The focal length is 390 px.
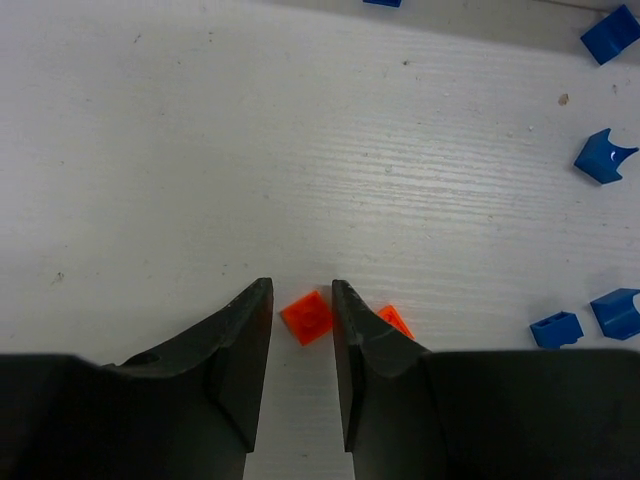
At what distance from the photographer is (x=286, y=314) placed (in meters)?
0.15

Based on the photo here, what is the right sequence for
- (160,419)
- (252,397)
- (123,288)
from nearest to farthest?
(160,419) < (252,397) < (123,288)

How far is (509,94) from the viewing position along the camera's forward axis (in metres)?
0.17

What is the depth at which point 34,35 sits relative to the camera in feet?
0.50

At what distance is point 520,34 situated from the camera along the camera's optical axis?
0.552 ft

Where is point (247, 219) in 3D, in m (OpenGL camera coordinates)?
(-0.030, 0.010, -0.155)

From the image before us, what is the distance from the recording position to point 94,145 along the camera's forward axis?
153 mm

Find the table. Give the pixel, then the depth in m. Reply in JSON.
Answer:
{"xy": [300, 150], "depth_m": 0.158}

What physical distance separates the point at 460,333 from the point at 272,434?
0.09 metres

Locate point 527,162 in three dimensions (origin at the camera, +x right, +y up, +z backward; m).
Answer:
(0.087, 0.035, -0.165)

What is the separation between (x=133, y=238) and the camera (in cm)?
15.2

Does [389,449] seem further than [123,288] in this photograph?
No

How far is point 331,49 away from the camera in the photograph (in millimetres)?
162

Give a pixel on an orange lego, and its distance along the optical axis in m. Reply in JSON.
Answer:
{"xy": [308, 317], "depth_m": 0.152}

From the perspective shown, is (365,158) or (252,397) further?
(365,158)

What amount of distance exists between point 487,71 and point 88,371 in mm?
181

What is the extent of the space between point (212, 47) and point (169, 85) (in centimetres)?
2.3

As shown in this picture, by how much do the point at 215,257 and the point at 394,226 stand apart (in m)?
0.07

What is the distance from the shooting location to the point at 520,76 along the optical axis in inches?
6.57
